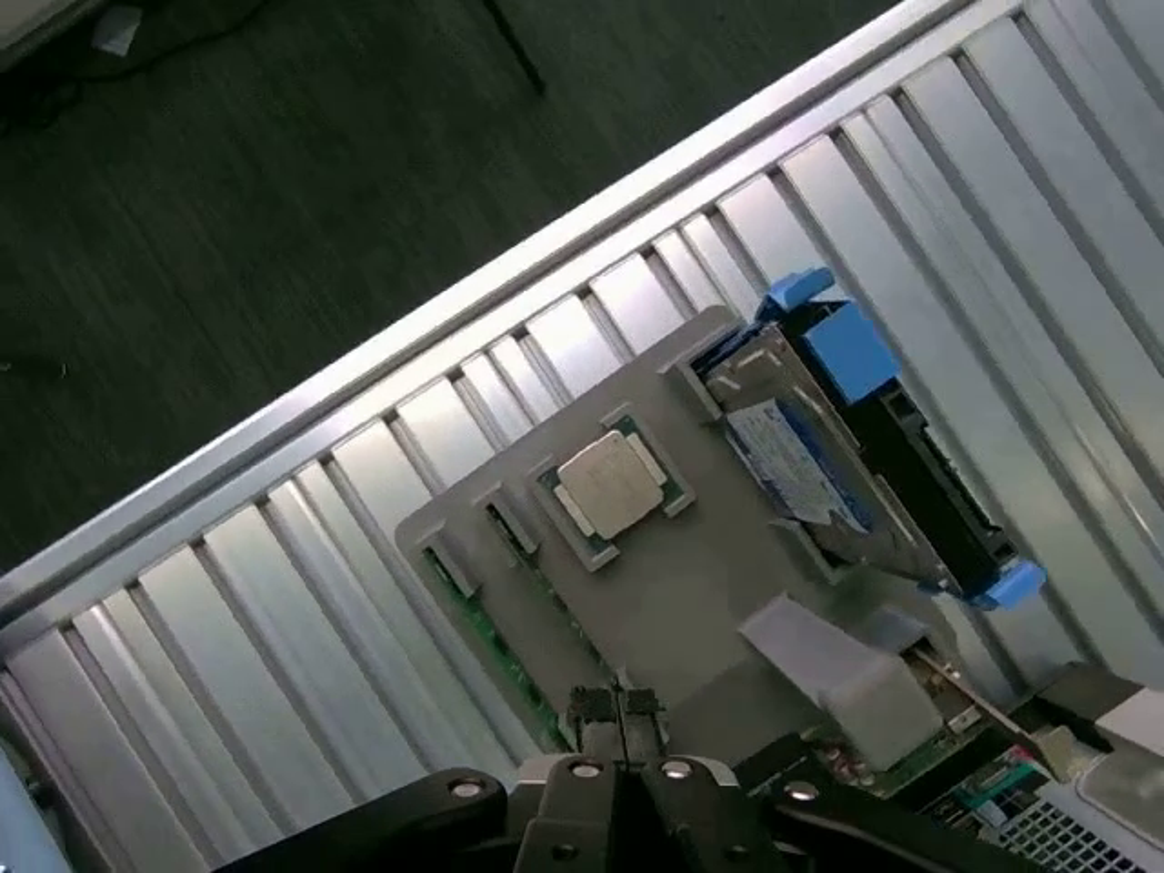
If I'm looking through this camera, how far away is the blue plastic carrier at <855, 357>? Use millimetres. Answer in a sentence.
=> The blue plastic carrier at <855, 357> has a depth from the camera of 214 mm.
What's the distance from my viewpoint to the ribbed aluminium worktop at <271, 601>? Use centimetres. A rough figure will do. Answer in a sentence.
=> The ribbed aluminium worktop at <271, 601> sits 37 cm from the camera.
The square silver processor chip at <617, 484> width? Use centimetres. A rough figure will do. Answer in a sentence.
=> Edge to edge, the square silver processor chip at <617, 484> spans 5 cm.
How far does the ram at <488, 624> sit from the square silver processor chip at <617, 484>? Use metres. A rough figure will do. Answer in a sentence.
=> Measured point to point, the square silver processor chip at <617, 484> and the ram at <488, 624> are 0.09 m apart.
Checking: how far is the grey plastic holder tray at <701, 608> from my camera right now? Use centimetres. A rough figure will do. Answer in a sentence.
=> Looking through the camera, the grey plastic holder tray at <701, 608> is about 36 cm away.
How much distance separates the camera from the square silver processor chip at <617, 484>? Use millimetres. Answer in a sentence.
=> Relative to the camera, the square silver processor chip at <617, 484> sits at a depth of 350 mm.
